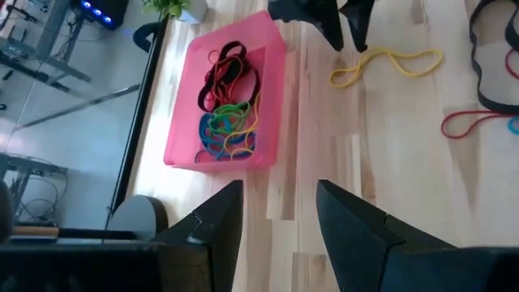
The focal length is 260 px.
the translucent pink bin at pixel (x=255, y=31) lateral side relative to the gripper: left
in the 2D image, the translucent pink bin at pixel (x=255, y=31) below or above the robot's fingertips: above
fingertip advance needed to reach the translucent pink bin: 410 millimetres
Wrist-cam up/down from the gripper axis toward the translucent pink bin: up
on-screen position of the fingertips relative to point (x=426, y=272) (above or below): above
